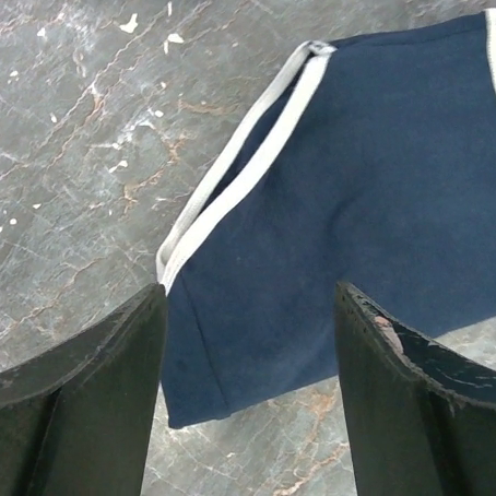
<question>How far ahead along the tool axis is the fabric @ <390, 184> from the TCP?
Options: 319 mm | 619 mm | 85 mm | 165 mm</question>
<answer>85 mm</answer>
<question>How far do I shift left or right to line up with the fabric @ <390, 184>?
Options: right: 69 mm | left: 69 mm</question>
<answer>right: 69 mm</answer>
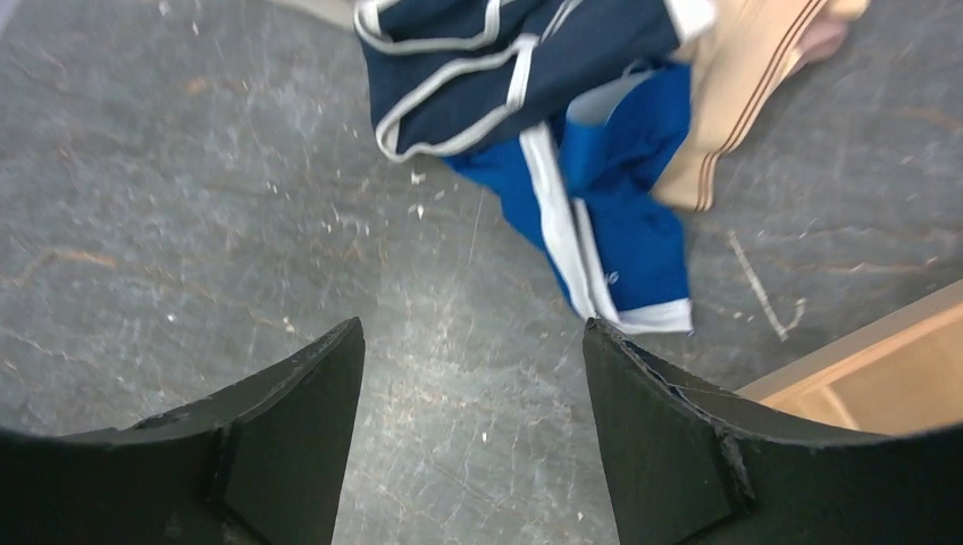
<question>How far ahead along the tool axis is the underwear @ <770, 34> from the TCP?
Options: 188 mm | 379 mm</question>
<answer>188 mm</answer>
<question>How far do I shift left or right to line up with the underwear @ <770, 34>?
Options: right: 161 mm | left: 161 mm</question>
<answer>right: 161 mm</answer>
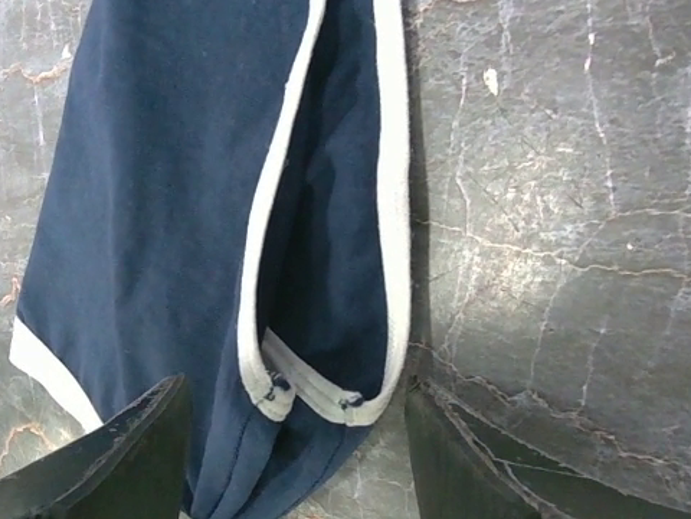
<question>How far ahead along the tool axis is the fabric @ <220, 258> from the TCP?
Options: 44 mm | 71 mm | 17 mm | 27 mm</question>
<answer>44 mm</answer>
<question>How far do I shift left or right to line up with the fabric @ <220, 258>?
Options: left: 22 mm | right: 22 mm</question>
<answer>left: 22 mm</answer>
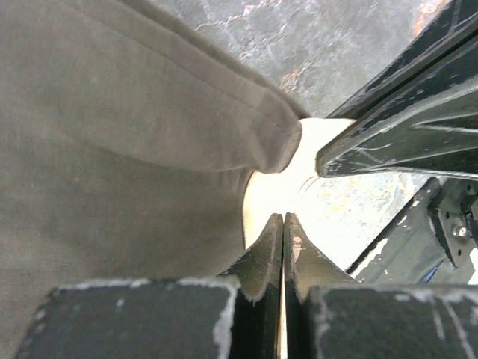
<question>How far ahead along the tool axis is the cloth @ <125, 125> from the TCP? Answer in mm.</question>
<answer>23 mm</answer>
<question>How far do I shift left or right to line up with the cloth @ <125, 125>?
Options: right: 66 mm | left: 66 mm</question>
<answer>left: 66 mm</answer>
